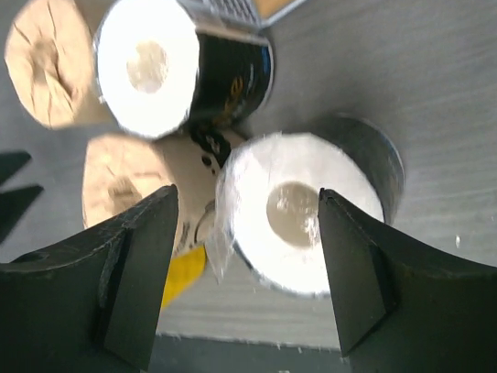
fingertips to the tan-brown paper-wrapped roll at 48,47 under 0.11 meters? True or false?

False.

Relative to my gripper, is the white paper-wrapped paper towel roll at 272,180 on the left or the right?

Right.

How far forward must the end effector still travel before its fingertips come level with the white paper-wrapped paper towel roll at 272,180? Use m.

0.039 meters.

